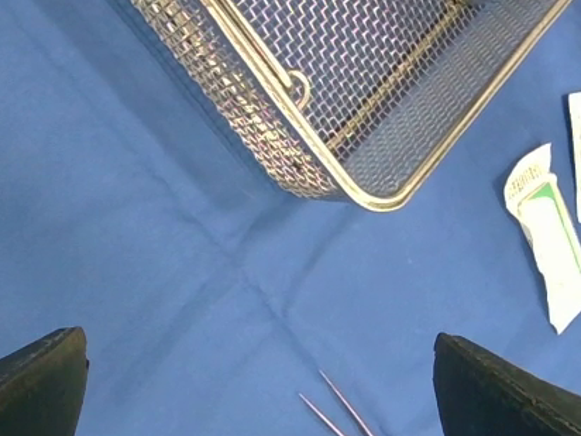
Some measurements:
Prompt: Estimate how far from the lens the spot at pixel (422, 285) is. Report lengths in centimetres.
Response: approx. 37.5 centimetres

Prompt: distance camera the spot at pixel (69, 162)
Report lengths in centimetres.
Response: approx. 26.7 centimetres

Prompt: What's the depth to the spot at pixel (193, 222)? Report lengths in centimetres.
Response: approx. 29.8 centimetres

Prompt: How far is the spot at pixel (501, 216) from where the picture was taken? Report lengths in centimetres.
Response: approx. 41.2 centimetres

